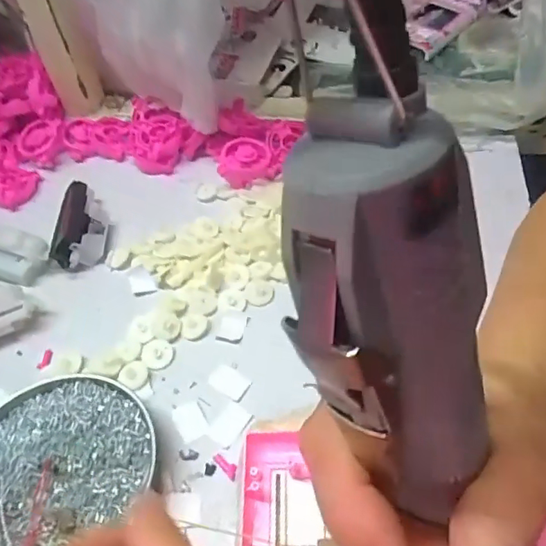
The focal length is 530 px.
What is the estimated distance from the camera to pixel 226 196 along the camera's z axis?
1.706 ft

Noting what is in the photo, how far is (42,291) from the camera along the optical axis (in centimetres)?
47.2

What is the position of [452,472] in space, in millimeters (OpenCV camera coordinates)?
(50, 55, 147)

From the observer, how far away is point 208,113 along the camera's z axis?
1.740ft

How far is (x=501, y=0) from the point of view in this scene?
67.0cm

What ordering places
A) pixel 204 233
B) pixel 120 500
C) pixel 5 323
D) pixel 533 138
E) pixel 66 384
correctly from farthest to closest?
pixel 533 138, pixel 204 233, pixel 5 323, pixel 66 384, pixel 120 500

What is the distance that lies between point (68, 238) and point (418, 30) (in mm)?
478

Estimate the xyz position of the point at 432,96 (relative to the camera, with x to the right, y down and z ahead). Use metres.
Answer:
(0.163, -0.181, 0.547)

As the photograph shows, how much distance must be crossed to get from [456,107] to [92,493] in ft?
1.542

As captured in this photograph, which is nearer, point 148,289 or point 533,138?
point 148,289

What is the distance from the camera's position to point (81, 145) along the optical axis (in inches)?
23.28

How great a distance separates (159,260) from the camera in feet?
1.543

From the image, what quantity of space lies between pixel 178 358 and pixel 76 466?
10.3 centimetres

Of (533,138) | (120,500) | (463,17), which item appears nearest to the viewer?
(120,500)

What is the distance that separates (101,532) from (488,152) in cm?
47.4

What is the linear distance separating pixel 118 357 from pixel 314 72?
1.332ft

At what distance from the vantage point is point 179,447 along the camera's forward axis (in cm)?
36.2

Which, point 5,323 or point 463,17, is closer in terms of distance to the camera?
point 5,323

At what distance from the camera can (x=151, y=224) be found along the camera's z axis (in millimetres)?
506

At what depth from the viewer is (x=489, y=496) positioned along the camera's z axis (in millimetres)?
142

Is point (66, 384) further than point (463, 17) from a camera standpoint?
No

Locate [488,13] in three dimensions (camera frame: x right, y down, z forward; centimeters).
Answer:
(27.6, -33.3, 68.3)

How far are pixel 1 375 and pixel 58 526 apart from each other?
14.8 centimetres
